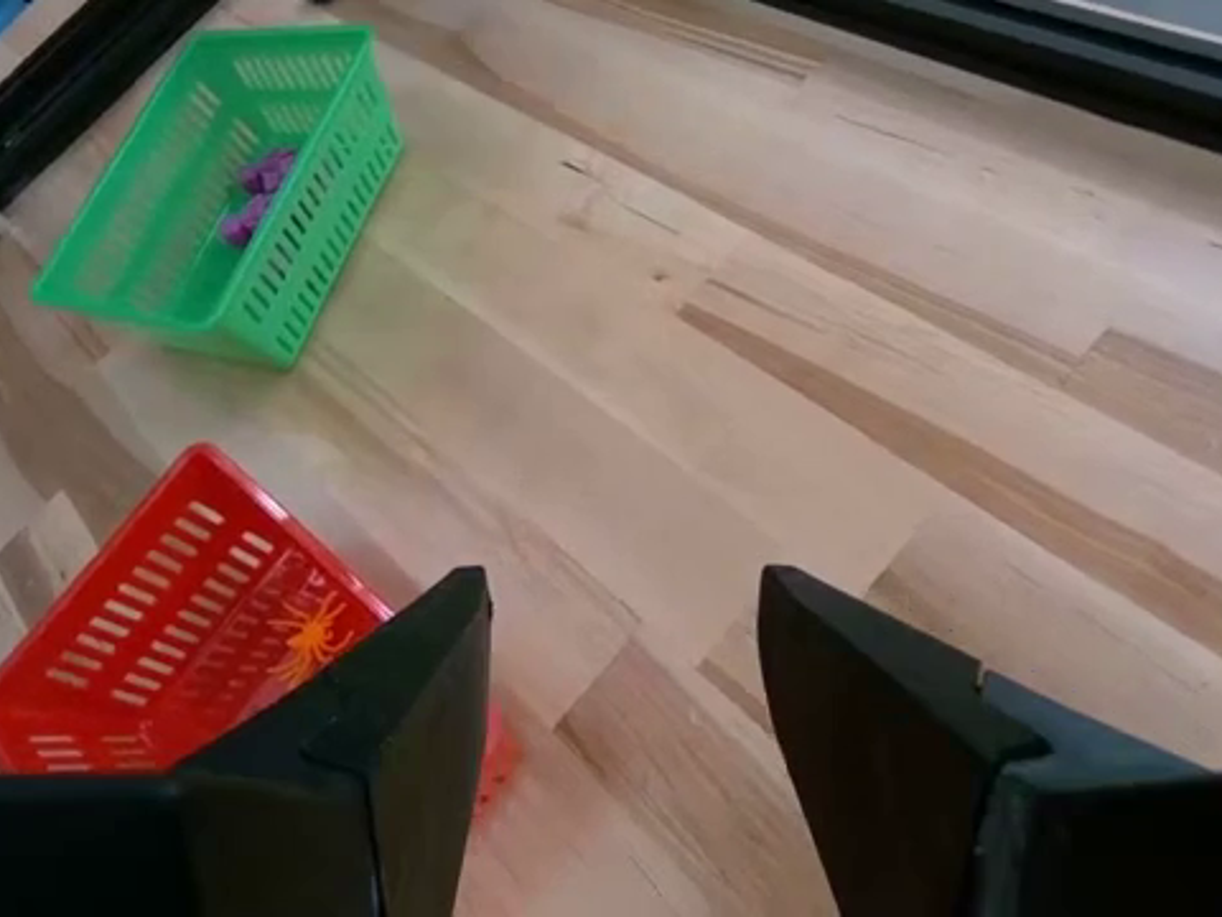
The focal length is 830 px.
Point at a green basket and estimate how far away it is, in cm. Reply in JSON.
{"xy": [273, 87], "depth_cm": 38.1}
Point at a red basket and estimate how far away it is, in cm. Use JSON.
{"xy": [212, 610], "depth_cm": 30.1}
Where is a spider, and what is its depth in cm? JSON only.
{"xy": [306, 627], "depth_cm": 29.1}
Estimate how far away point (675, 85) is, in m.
0.349
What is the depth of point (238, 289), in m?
0.304
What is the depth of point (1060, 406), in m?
0.243
